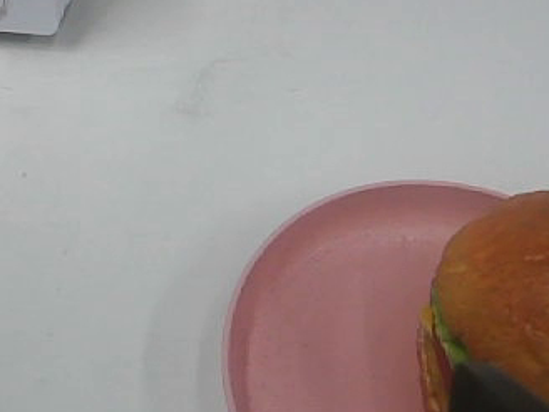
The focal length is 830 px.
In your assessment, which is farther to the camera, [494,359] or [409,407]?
[409,407]

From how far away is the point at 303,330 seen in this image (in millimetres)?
398

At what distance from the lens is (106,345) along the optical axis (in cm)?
39.0

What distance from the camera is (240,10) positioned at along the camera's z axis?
1.845 ft

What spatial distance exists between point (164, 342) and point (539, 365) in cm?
16.9

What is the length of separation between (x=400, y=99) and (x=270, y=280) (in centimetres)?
17.0

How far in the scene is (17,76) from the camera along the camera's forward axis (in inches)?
19.89

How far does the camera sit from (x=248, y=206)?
452mm

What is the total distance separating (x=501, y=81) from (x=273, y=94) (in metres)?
0.144

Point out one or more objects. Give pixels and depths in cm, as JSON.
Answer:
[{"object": "pink plate", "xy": [323, 386], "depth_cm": 38.2}]

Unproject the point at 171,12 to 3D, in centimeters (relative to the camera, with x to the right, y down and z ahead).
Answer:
(-6.9, -13.0, 55.7)

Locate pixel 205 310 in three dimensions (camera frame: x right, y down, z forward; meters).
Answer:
(-0.034, 0.051, 0.407)

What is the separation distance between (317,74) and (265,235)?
0.134 metres

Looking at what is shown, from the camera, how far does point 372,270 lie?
42.5cm

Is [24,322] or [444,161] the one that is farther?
[444,161]

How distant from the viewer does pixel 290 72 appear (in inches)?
20.71

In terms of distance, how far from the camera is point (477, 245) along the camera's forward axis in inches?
13.43

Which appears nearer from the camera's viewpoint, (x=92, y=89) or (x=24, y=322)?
(x=24, y=322)
